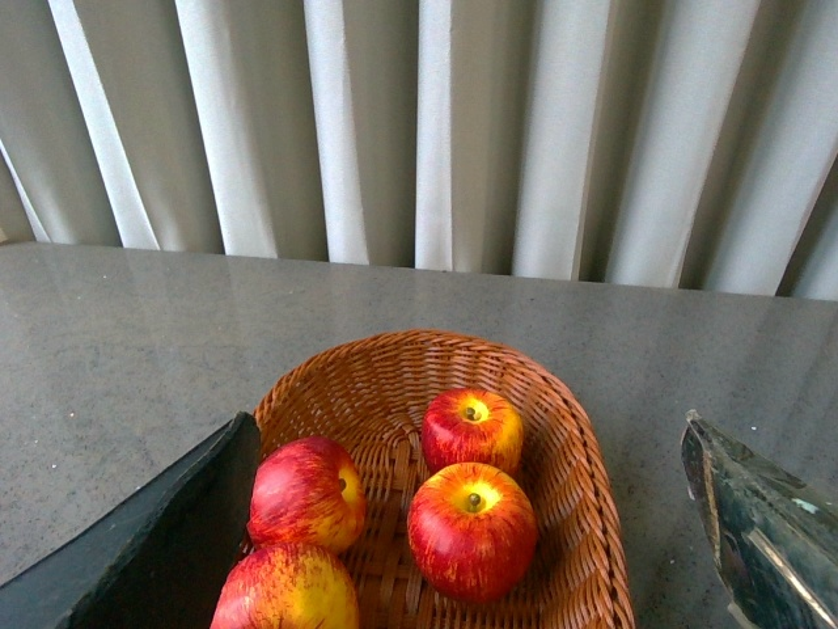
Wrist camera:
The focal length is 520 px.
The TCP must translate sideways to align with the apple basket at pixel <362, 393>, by 5.5 cm to the left.
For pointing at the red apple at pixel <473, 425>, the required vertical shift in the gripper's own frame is down.
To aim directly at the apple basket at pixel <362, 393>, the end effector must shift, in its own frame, down.
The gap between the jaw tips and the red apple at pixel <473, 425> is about 23.7 cm.
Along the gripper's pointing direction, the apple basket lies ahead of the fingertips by 26.9 cm.
